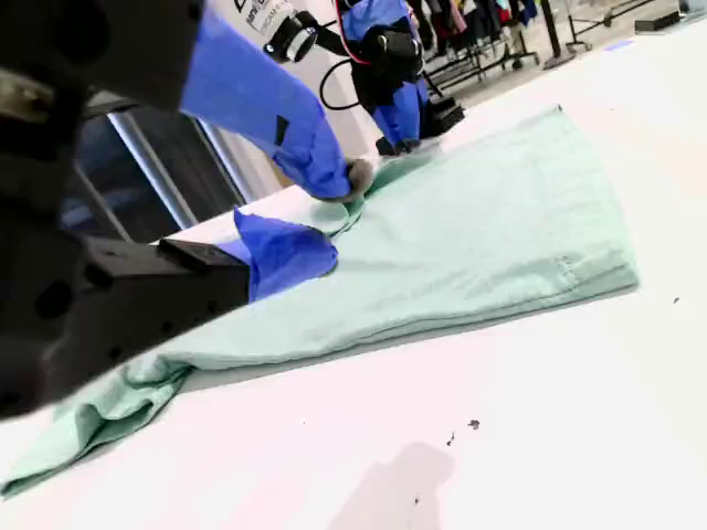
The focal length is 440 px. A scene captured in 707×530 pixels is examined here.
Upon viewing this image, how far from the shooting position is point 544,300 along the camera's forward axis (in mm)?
278

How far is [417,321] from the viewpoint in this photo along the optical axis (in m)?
0.31

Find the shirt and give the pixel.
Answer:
[475, 232]

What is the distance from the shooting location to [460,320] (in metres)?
0.30
